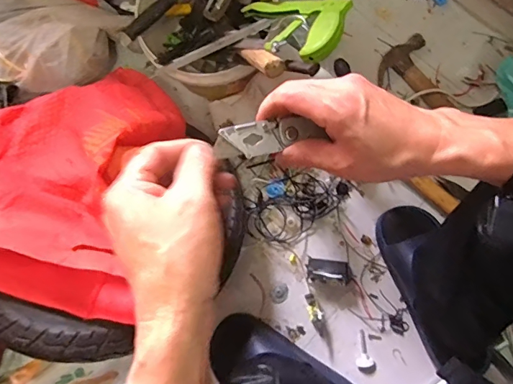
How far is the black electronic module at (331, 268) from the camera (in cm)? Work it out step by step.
Edge pixels: (306, 267), (351, 273)
Real size ≈ 7.7 cm
Size in the image = √((351 − 306)² + (273 − 267)²) = 45 px
Focal length ≈ 430 px
Depth = focal length × real size / size in the image = 430 × 7.7 / 45 = 73.6 cm
